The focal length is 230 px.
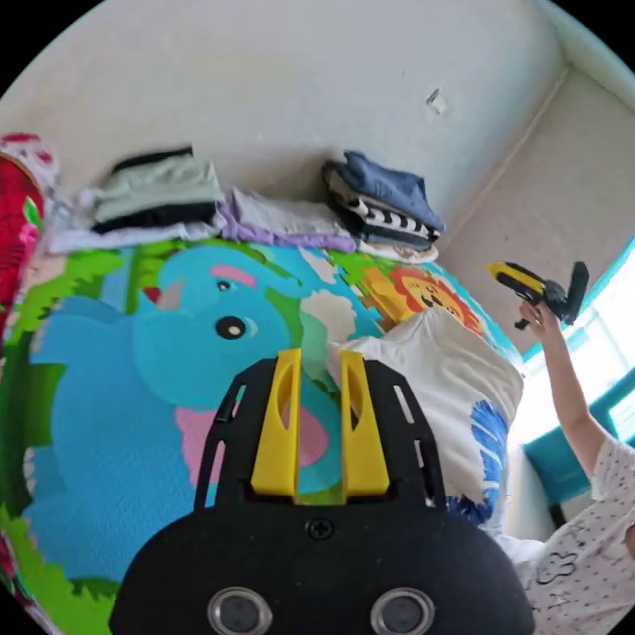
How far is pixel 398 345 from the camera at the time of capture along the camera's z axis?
1.410 ft

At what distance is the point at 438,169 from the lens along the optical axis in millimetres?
1248

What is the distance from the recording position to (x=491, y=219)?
1.656m

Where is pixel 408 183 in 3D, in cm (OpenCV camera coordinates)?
(40.6, -62.9, 91.9)

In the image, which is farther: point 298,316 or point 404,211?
point 404,211

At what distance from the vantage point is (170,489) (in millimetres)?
179

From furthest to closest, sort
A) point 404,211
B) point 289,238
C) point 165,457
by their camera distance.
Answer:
point 404,211, point 289,238, point 165,457

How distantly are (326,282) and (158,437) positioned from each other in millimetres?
507

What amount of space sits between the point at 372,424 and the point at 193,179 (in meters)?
0.770

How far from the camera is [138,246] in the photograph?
1.453ft

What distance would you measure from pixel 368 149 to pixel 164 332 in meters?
1.184

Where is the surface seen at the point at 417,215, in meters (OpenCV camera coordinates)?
(0.389, -0.417, 0.820)

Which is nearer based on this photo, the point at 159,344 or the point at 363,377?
the point at 363,377

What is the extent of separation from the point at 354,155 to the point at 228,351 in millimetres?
950

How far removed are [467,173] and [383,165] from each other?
0.907m

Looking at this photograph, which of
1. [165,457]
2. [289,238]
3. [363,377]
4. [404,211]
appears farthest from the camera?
[404,211]

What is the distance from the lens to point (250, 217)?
62.2cm

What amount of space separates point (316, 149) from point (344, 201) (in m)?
0.363

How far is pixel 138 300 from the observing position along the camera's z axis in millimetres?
346

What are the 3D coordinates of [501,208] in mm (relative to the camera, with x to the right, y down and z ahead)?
(1631, -1053, 1558)

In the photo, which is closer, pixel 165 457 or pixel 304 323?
pixel 165 457

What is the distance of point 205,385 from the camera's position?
0.292 metres

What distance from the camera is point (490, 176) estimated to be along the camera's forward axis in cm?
149.7
